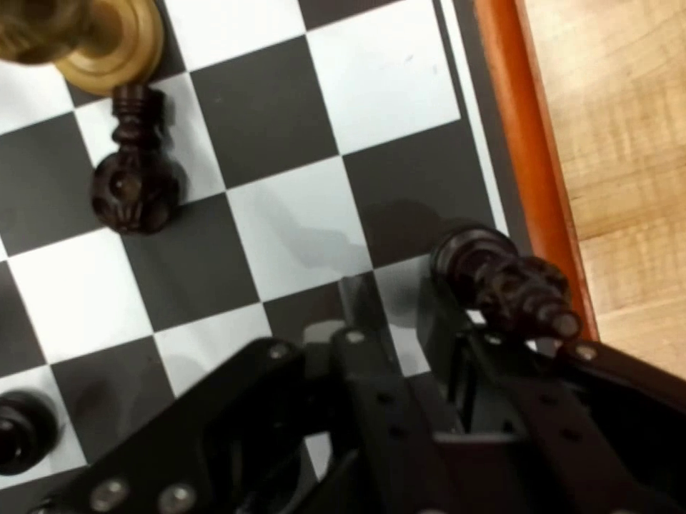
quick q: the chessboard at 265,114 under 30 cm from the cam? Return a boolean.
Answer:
true
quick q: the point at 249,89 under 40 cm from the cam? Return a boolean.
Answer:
true
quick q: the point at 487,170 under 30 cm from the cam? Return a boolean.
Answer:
true
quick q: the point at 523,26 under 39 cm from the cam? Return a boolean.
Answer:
true
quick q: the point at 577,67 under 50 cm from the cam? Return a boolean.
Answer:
true
